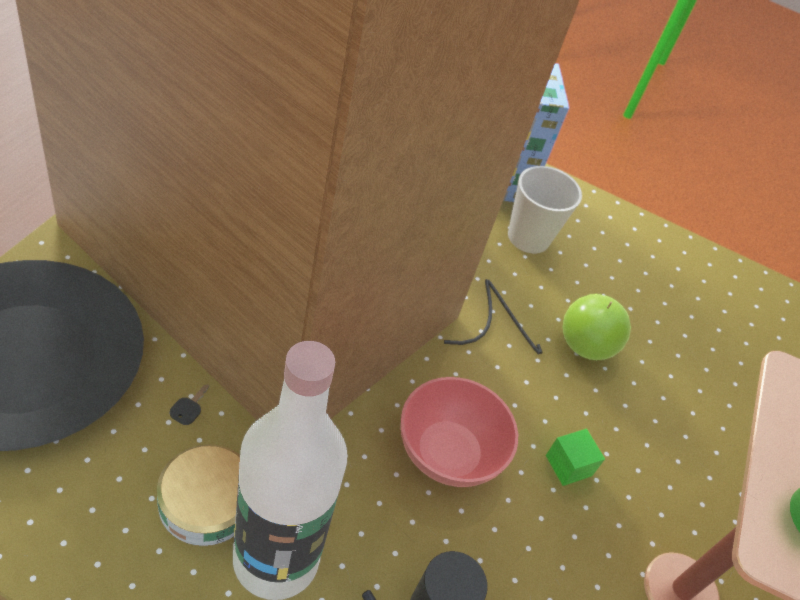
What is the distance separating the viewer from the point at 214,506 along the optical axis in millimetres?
710

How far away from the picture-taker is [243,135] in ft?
1.884

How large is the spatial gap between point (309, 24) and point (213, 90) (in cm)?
12.9

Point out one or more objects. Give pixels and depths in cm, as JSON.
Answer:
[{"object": "key", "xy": [188, 408], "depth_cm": 80.1}]

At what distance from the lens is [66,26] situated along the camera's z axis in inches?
26.51

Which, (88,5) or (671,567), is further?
(671,567)

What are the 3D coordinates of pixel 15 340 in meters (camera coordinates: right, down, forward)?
(-0.380, 0.040, 0.814)

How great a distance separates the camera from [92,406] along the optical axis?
2.530 ft

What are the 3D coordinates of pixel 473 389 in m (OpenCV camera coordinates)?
(0.075, 0.091, 0.835)

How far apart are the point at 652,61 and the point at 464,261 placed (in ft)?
5.925

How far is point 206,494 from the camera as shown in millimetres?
716

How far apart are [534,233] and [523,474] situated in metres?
0.312

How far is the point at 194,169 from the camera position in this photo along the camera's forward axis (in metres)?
0.646

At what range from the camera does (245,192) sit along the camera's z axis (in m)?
0.611

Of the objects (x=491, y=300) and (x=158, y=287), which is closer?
(x=158, y=287)

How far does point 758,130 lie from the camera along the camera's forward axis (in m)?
2.624

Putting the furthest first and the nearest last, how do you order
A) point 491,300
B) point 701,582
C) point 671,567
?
point 491,300 → point 671,567 → point 701,582

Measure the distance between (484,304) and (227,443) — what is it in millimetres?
344
